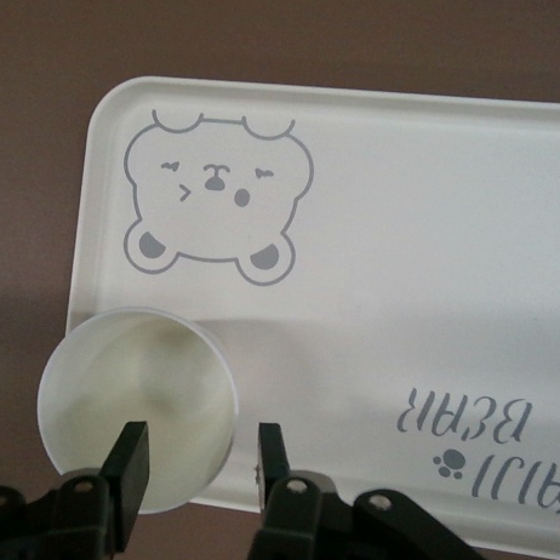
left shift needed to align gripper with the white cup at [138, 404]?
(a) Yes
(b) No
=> (a)
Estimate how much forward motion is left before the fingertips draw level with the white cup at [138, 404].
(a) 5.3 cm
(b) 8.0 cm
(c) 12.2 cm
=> (b)
